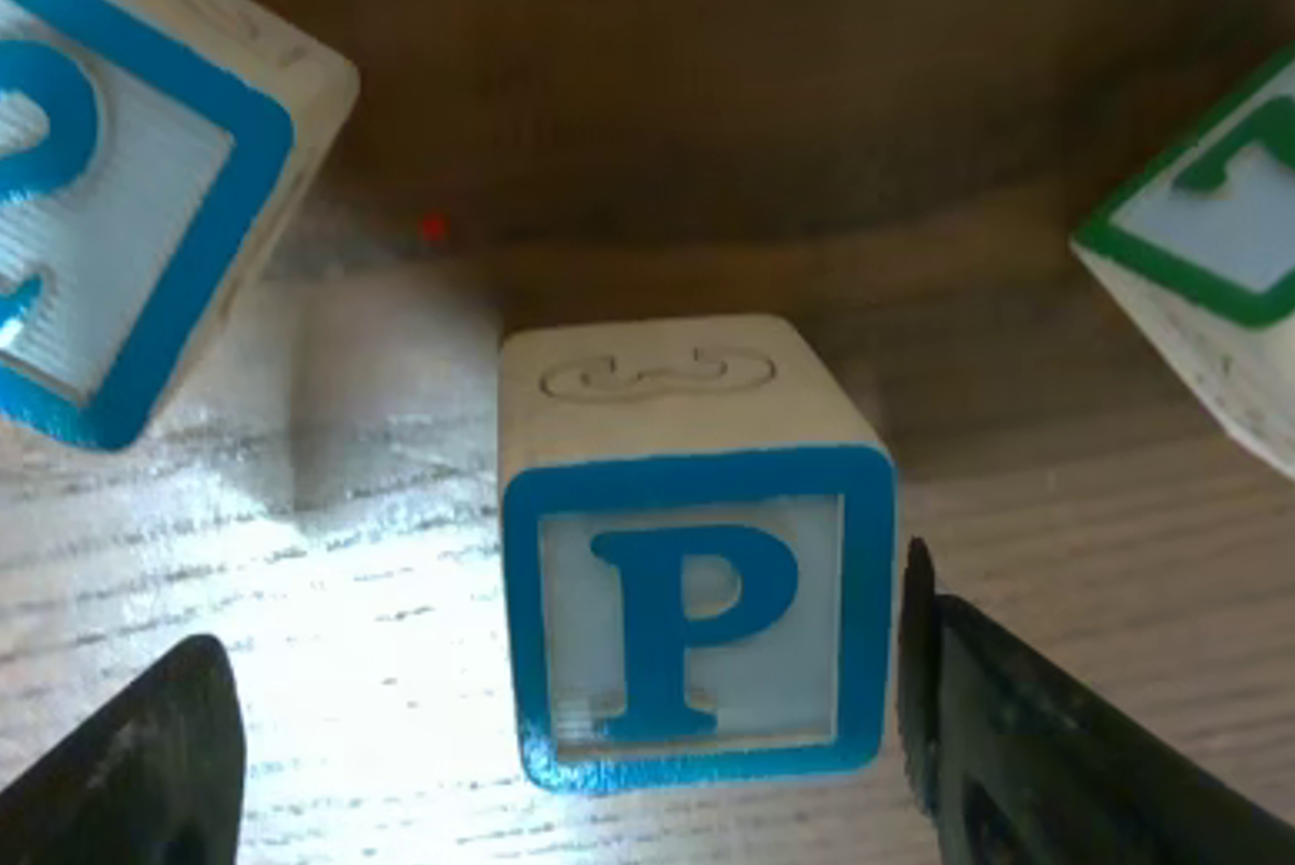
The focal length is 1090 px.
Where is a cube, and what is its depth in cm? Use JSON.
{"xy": [695, 465], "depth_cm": 7.9}
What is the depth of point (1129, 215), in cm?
9.9
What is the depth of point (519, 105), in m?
0.100
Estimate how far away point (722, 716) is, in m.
0.084
